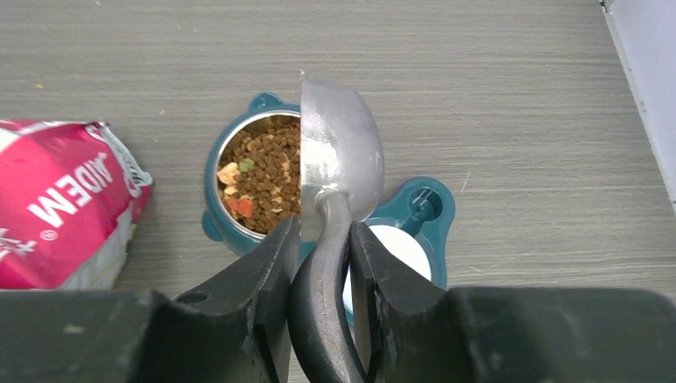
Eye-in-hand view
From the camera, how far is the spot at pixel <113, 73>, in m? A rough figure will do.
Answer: Maybe 0.43 meters.
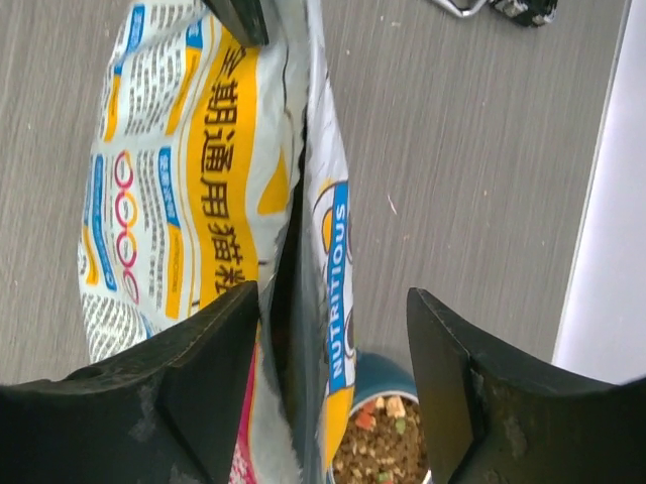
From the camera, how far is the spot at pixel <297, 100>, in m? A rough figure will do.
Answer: Maybe 0.14 meters.
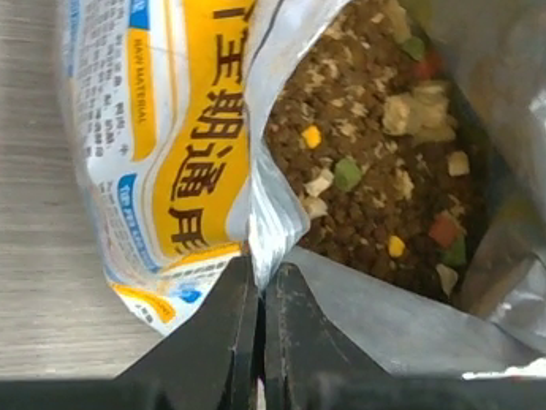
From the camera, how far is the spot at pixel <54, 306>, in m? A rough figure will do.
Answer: Maybe 0.37 meters.
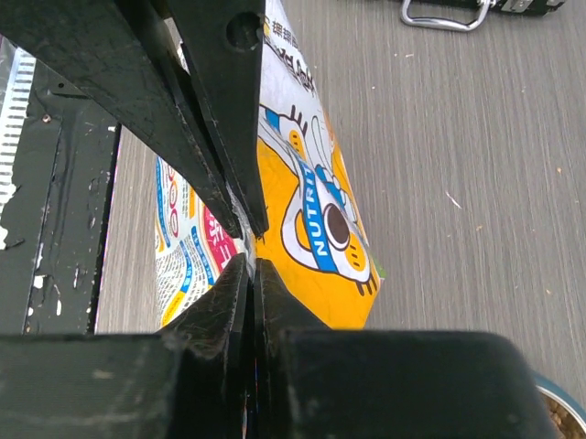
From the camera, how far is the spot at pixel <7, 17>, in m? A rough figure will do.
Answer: Maybe 0.06 meters.
